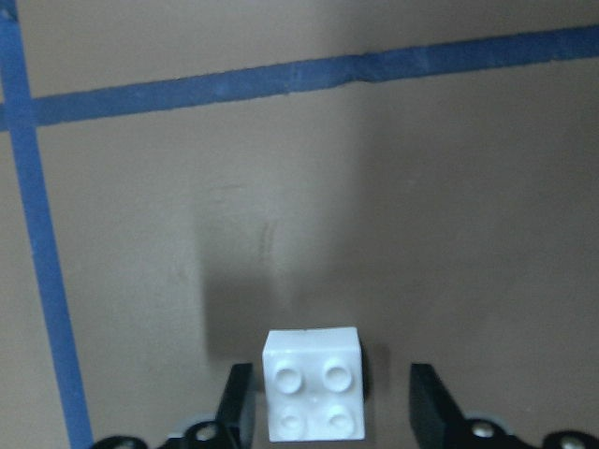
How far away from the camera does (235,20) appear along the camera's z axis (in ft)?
0.502

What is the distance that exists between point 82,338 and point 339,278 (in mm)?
103

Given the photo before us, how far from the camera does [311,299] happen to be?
0.538 ft

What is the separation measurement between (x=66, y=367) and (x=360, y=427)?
117 millimetres

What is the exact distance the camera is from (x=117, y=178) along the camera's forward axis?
0.162 meters

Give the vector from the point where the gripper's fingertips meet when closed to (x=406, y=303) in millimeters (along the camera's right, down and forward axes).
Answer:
(27, -29, 2)

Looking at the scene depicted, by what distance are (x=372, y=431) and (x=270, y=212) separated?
0.094 m

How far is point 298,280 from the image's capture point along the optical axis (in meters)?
0.163

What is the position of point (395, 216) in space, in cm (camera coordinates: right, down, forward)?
(3.4, -0.4, 15.8)

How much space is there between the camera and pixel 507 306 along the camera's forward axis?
0.524ft

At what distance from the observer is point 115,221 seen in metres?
0.164

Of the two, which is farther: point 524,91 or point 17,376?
point 17,376

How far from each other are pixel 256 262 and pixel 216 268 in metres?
0.016

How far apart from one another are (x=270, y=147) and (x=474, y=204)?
7.6 cm

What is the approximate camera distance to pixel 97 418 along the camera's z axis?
0.572 ft

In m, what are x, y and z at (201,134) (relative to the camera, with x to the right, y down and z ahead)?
(-0.037, -0.034, 0.159)

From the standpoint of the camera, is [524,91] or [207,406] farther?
[207,406]

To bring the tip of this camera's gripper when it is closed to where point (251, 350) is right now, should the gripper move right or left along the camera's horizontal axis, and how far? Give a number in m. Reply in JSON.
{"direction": "left", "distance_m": 0.032}

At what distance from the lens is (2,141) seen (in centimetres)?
16.3

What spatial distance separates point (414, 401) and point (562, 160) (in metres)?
0.099

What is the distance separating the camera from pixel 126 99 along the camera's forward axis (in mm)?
158

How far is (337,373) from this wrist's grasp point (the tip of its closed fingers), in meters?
0.015

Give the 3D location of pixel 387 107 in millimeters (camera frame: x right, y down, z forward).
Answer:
(30, -42, 154)
